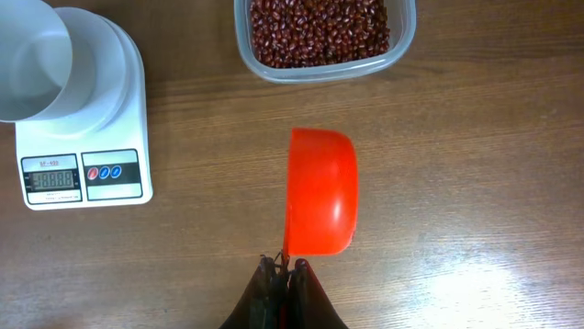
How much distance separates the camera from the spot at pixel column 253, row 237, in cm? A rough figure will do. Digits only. 34
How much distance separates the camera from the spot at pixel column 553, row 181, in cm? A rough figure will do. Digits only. 32
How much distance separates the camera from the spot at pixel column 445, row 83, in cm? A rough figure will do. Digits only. 33
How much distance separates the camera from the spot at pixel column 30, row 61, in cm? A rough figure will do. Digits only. 32
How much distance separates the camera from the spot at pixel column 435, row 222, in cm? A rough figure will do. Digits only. 32
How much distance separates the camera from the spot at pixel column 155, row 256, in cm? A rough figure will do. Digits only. 35
